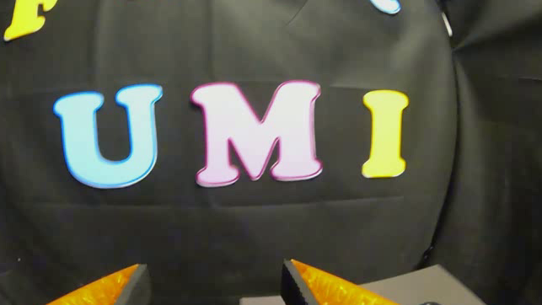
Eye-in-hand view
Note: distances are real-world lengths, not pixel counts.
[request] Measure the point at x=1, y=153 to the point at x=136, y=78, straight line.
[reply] 58.3 centimeters
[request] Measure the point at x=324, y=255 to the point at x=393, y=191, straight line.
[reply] 32.6 centimeters
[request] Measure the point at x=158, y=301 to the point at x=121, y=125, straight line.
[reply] 68.1 centimeters
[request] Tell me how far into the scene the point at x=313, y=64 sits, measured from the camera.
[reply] 73.2 centimeters
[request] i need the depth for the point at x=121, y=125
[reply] 65.4 centimeters
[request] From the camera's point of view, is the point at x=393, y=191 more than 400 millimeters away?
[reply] Yes
